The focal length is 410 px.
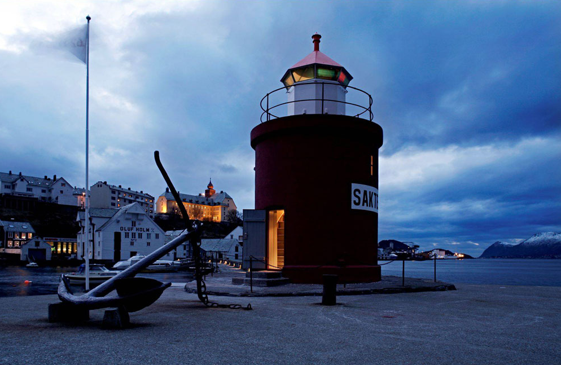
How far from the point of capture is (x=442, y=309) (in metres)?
9.31

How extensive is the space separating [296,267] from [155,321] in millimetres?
7690

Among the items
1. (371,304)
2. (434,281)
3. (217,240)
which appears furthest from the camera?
(217,240)

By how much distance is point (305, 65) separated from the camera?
16.1 metres

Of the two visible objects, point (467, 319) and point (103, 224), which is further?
point (103, 224)

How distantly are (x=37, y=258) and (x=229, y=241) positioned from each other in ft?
101

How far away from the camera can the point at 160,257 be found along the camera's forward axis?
841cm

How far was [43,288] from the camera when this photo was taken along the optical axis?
19.1 meters

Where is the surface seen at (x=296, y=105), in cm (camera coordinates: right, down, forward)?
(62, -305, 1647)

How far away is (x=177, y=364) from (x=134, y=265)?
3.51 meters

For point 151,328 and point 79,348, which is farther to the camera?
point 151,328

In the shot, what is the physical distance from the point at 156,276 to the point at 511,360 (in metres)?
31.4

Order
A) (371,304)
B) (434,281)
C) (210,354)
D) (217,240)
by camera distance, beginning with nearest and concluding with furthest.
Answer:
(210,354) → (371,304) → (434,281) → (217,240)

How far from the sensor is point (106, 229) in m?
57.3

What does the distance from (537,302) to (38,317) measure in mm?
12120

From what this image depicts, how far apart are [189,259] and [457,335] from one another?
185ft

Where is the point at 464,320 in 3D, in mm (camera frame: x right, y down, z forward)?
(3513, 2633, 7923)

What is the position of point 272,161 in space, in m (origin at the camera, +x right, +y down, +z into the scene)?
(-0.30, -0.83, 16.03)

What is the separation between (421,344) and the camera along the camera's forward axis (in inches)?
229

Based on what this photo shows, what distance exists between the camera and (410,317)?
8.20m

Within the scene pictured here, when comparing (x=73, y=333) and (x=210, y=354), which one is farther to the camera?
(x=73, y=333)

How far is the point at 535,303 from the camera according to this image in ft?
35.6

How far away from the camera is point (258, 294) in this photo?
11.8m
